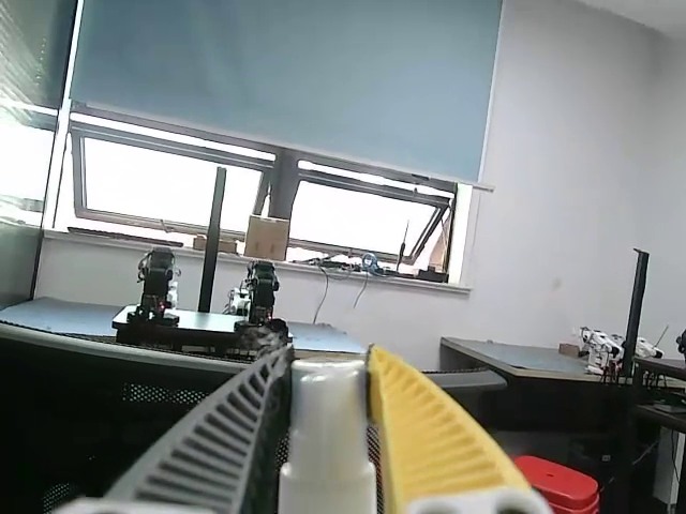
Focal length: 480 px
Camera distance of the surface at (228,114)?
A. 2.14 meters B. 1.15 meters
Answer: A. 2.14 meters
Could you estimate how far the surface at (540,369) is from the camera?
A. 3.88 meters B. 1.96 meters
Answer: B. 1.96 meters
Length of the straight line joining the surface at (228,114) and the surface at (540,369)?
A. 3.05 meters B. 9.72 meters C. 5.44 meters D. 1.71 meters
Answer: D. 1.71 meters
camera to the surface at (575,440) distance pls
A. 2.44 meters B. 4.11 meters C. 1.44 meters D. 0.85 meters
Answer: A. 2.44 meters
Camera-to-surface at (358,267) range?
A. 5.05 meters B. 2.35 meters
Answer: B. 2.35 meters
